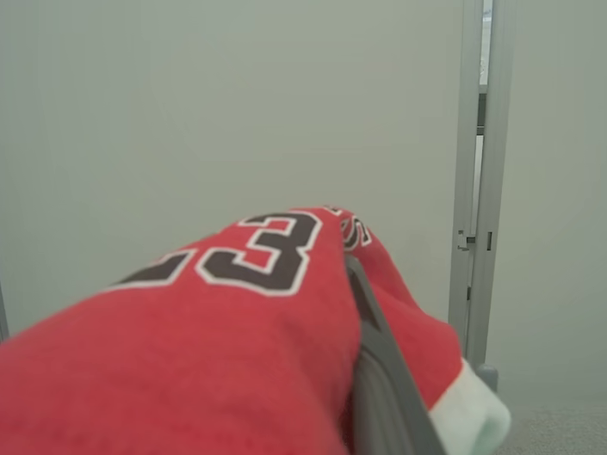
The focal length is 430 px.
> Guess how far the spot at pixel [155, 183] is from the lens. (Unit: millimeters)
819 mm
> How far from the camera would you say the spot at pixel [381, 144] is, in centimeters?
74.9 cm
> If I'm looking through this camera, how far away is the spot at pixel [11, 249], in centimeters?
88.8 cm
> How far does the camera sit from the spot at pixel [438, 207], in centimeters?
75.6 cm
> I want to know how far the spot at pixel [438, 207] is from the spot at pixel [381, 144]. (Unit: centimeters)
15.3 cm
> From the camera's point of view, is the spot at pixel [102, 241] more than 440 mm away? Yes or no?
yes
